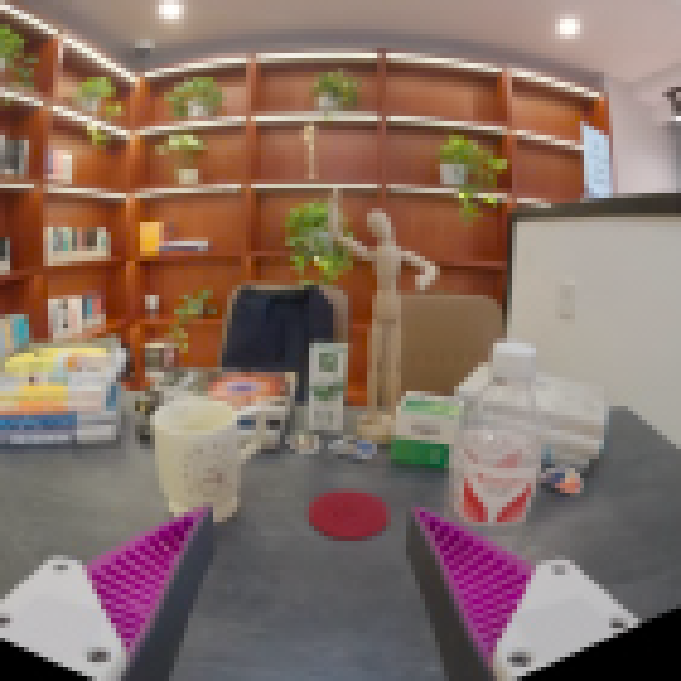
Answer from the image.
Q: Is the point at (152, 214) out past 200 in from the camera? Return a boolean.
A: false
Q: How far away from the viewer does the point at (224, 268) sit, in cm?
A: 259.9 cm
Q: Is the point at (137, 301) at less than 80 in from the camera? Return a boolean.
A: false
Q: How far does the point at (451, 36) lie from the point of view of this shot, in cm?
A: 201.6 cm
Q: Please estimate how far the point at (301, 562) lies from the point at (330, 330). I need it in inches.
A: 33.1 in
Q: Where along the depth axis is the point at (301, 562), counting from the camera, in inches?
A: 13.9 in
